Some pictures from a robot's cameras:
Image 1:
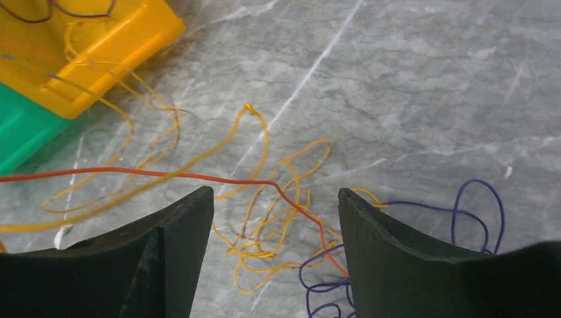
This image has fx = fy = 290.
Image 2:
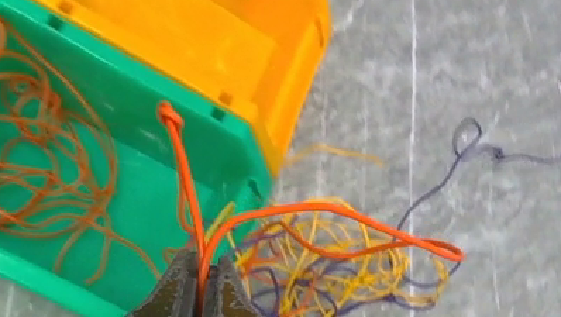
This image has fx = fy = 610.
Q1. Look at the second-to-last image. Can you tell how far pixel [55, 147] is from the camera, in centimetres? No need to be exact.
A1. 26

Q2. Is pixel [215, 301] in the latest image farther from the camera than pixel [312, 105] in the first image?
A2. no

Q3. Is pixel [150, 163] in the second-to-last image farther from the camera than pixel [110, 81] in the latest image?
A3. no

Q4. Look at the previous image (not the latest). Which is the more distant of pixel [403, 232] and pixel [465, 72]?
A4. pixel [465, 72]

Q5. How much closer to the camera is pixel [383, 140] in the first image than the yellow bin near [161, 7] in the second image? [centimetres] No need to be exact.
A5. 19

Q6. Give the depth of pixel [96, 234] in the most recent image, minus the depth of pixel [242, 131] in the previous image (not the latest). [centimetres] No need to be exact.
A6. 11

